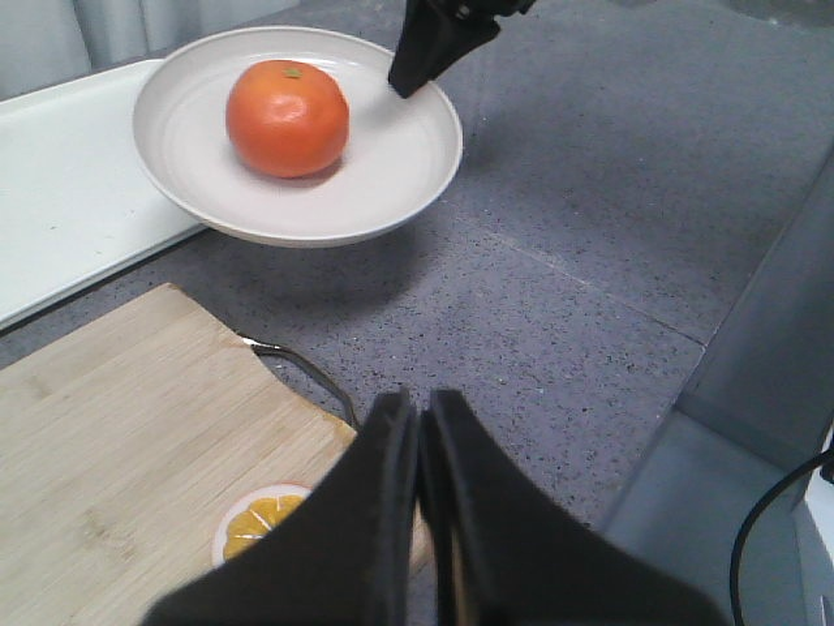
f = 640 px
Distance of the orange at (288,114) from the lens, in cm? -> ~35 centimeters
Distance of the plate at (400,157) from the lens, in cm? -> ~42 centimeters
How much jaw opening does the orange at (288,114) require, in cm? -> ~7 centimeters
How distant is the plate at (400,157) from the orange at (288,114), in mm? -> ~86 millimeters
